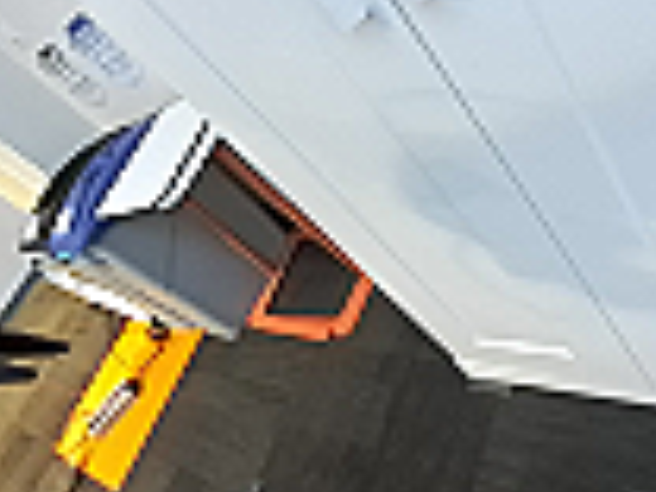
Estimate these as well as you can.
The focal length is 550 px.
(1) Say which is more distant from the camera: pixel (34, 78) or pixel (469, 438).
A: pixel (469, 438)
B: pixel (34, 78)
Solution: B
(2) Say which is more distant from the camera: pixel (589, 205) or pixel (211, 457).
A: pixel (589, 205)
B: pixel (211, 457)
Solution: B
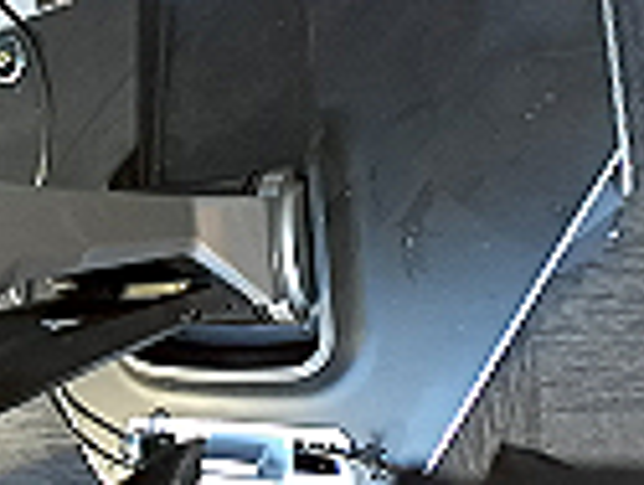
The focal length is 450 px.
(3) Say which is more distant from the camera: pixel (260, 95) or pixel (399, 188).
A: pixel (399, 188)
B: pixel (260, 95)
Solution: B
(4) Say which is more distant from the camera: pixel (296, 430) or pixel (38, 234).
A: pixel (38, 234)
B: pixel (296, 430)
Solution: B
